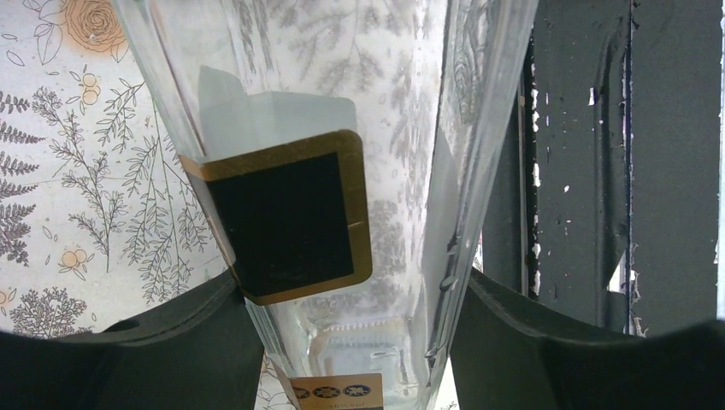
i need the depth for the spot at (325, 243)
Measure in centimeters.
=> 8.5 centimeters.
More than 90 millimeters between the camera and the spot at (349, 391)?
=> Yes.
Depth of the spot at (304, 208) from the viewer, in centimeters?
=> 7.9 centimeters.
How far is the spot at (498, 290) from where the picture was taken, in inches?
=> 3.9 inches.
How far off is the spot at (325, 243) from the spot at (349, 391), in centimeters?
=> 6.5 centimeters.
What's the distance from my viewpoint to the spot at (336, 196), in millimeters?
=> 79 millimeters.
